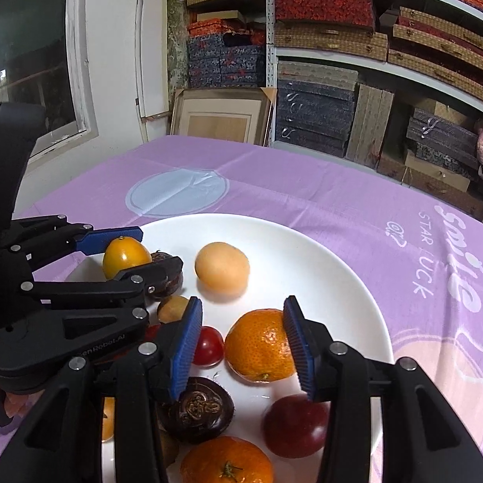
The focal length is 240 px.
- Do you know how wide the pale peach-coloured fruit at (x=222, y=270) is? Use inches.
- Around 1.7 inches.
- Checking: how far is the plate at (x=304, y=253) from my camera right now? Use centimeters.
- Around 20.1 centimeters.
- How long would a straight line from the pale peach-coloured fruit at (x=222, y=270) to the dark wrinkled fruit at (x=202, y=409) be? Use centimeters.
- Around 9.9 centimeters.
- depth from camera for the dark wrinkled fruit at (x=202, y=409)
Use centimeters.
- Around 10.8 centimeters.
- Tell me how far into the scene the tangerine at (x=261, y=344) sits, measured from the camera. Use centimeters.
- Around 11.8 centimeters.
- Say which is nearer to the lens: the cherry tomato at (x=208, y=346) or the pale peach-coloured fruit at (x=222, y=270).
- The cherry tomato.
